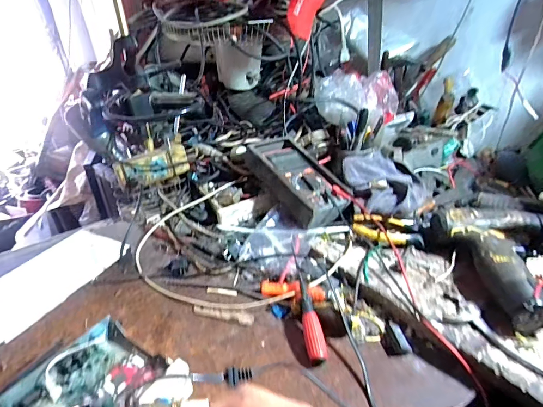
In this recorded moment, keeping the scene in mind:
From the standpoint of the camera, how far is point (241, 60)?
96.1 cm

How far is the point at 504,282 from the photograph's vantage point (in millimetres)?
422

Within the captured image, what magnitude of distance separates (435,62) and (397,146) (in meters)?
0.312

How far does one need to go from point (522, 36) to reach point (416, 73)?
9.58 inches

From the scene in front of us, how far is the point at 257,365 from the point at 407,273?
253 millimetres

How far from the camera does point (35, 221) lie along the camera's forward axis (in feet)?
5.782

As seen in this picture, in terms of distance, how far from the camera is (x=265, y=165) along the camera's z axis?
2.131 ft

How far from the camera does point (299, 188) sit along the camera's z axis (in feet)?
2.074

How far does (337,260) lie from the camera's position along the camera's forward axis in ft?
1.758

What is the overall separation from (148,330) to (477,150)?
898mm

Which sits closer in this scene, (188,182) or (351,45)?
(188,182)

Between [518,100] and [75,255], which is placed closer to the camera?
[75,255]

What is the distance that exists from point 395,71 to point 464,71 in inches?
6.38

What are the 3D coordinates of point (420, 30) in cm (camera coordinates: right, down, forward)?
(38.9, -45.5, 93.3)

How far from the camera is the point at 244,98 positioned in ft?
3.253

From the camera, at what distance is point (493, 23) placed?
0.855 metres

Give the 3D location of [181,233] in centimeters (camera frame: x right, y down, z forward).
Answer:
(-17.1, 5.7, 63.5)

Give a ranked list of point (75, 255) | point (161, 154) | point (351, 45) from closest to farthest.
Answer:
point (75, 255)
point (161, 154)
point (351, 45)

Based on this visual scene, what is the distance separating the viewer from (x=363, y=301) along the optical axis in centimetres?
49.1

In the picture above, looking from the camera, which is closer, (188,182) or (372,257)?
(372,257)

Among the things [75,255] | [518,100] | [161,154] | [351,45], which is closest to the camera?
[75,255]

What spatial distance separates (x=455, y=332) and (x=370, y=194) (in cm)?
25.2

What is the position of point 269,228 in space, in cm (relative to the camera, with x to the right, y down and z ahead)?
(-0.5, 4.4, 61.2)
